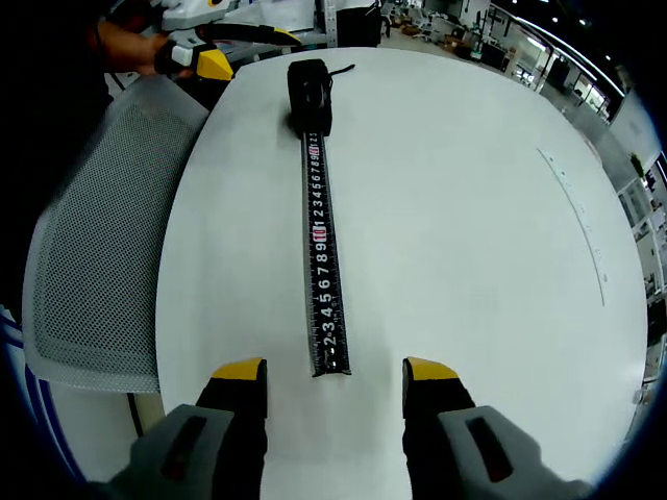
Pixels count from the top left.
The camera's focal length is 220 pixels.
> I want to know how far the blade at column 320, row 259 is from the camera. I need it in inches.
6.3 inches
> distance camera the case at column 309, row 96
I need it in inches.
7.1 inches
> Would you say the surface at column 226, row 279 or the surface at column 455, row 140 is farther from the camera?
the surface at column 455, row 140
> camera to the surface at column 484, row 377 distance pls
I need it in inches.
5.2 inches
